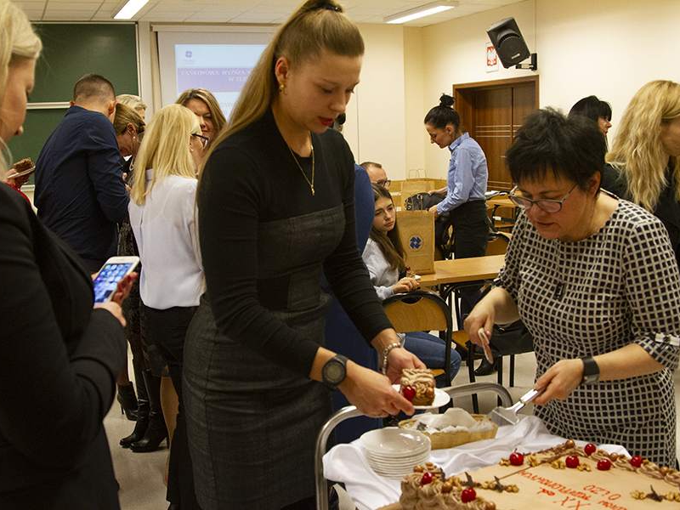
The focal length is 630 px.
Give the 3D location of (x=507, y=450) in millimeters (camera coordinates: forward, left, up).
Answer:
(1428, -377, -441)

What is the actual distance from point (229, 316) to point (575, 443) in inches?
31.7

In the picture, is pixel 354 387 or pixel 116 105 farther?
pixel 116 105

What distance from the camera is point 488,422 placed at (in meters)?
1.49

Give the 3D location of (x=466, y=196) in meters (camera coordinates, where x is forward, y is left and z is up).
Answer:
(5.28, -1.06, 0.49)

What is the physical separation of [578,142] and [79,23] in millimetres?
8503

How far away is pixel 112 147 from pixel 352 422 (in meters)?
1.90

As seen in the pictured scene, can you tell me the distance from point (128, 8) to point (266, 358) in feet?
25.0

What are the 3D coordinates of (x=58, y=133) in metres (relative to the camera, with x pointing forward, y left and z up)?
(3.16, 1.43, 0.61)

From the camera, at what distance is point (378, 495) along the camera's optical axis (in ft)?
4.26

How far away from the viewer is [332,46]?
4.30ft

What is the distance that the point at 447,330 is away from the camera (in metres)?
2.96

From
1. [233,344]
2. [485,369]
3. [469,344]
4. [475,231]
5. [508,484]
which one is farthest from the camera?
[475,231]

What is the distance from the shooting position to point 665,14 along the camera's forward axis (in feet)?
22.2

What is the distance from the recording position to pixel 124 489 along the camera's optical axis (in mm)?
2943

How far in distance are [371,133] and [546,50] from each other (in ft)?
10.2

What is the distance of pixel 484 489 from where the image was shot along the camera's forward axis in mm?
1189

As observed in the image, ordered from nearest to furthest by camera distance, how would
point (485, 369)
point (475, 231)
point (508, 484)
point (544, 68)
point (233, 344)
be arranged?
point (508, 484), point (233, 344), point (485, 369), point (475, 231), point (544, 68)

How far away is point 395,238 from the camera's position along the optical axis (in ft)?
11.6

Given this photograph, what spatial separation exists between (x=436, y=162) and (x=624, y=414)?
31.3 feet

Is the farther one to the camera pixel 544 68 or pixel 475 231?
pixel 544 68

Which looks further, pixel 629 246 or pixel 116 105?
pixel 116 105

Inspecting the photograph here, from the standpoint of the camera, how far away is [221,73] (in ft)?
31.2
